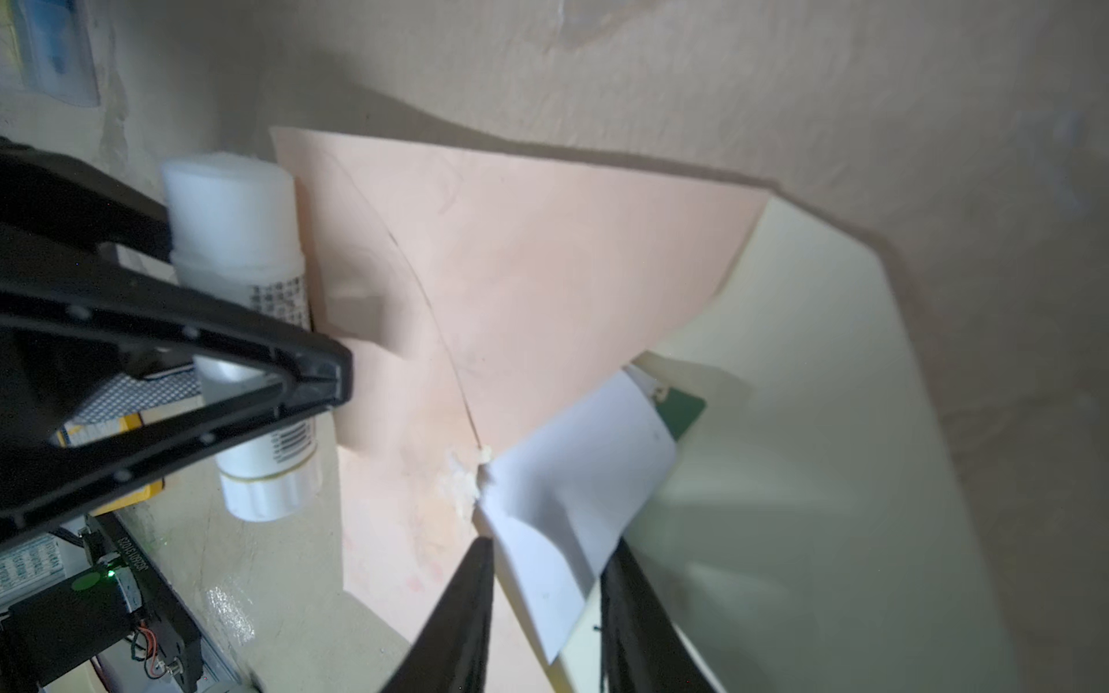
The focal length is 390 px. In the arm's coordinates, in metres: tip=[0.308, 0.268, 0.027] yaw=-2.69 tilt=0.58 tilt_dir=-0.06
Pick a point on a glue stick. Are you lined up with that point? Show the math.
Glue stick: pixel (234, 228)
Spot straight below the gripper: (554, 550)
Gap right in the image ≈ -0.059 m
Gap up in the image ≈ 0.073 m
Image right, in the arm's axes = (cos(yaw), sin(yaw)) = (cos(-2.69), sin(-2.69)) = (-0.900, -0.436)
Image up, in the arm's axes = (-sin(yaw), cos(yaw)) = (0.436, -0.900)
Move = gap right × image right + gap up × image up = -0.059 × (-0.900, -0.436) + 0.073 × (0.436, -0.900) = (0.085, -0.040) m
New position = tip + move = (0.308, 0.268) + (0.085, -0.040) = (0.393, 0.228) m
Length of the move = √(0.085² + (-0.040)²) = 0.094 m
Lined up (within 0.02 m)? 0.094 ≥ 0.02, so no
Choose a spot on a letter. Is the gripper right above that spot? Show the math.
Letter: pixel (576, 474)
Spot straight below the gripper: (554, 550)
Gap right in the image ≈ 0.006 m
Gap up in the image ≈ 0.021 m
Image right, in the arm's axes = (cos(yaw), sin(yaw)) = (cos(-2.69), sin(-2.69)) = (-0.900, -0.436)
Image up, in the arm's axes = (-sin(yaw), cos(yaw)) = (0.436, -0.900)
Move = gap right × image right + gap up × image up = 0.006 × (-0.900, -0.436) + 0.021 × (0.436, -0.900) = (0.004, -0.022) m
New position = tip + move = (0.308, 0.268) + (0.004, -0.022) = (0.312, 0.246) m
Length of the move = √(0.004² + (-0.022)²) = 0.022 m
Lined up (within 0.02 m)? 0.022 ≥ 0.02, so no
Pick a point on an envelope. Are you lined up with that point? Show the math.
Envelope: pixel (540, 270)
Spot straight below the gripper: (554, 550)
Gap right in the image ≈ -0.004 m
Gap up in the image ≈ 0.065 m
Image right, in the arm's axes = (cos(yaw), sin(yaw)) = (cos(-2.69), sin(-2.69)) = (-0.900, -0.436)
Image up, in the arm's axes = (-sin(yaw), cos(yaw)) = (0.436, -0.900)
Move = gap right × image right + gap up × image up = -0.004 × (-0.900, -0.436) + 0.065 × (0.436, -0.900) = (0.032, -0.057) m
New position = tip + move = (0.308, 0.268) + (0.032, -0.057) = (0.340, 0.211) m
Length of the move = √(0.032² + (-0.057)²) = 0.065 m
Lined up (within 0.02 m)? 0.065 ≥ 0.02, so no
